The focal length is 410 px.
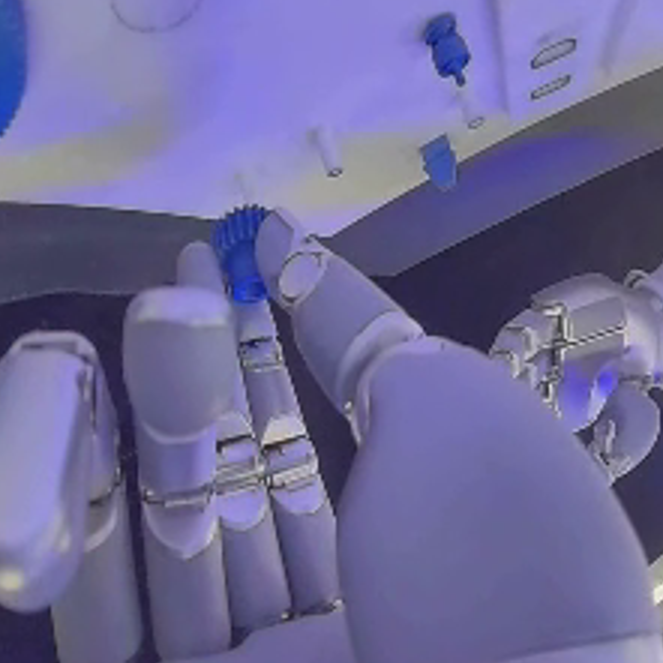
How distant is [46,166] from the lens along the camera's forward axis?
0.444 feet

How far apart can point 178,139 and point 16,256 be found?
0.10 m

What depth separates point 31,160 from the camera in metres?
0.13

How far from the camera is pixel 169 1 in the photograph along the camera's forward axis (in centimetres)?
10.0

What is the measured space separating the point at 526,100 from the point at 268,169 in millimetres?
176

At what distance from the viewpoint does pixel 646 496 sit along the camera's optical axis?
1034 mm

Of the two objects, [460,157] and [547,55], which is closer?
[547,55]

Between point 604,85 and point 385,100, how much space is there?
189 mm

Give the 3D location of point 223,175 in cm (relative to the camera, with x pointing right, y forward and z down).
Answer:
(-5.8, 20.7, -6.6)

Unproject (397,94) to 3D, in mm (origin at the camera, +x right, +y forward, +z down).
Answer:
(33, 197, -99)

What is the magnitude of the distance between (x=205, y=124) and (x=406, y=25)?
89 millimetres

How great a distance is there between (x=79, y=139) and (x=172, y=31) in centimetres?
5.3

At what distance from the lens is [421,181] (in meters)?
0.34

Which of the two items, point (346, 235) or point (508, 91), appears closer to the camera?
point (508, 91)

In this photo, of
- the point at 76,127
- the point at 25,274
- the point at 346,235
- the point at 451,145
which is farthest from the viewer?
the point at 346,235

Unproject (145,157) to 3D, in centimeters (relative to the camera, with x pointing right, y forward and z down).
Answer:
(-8.2, 16.4, -6.2)

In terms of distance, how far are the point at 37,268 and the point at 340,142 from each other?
7.21 inches

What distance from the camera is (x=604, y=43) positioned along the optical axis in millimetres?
185

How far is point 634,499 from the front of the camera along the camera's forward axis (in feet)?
3.41

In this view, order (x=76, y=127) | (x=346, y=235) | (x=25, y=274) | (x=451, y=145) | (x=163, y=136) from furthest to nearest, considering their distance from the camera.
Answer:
(x=346, y=235) > (x=451, y=145) > (x=25, y=274) > (x=163, y=136) > (x=76, y=127)

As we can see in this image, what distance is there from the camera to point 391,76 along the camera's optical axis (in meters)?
0.18

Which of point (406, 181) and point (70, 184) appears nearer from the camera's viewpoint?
point (70, 184)

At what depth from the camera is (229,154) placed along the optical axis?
19.3 cm
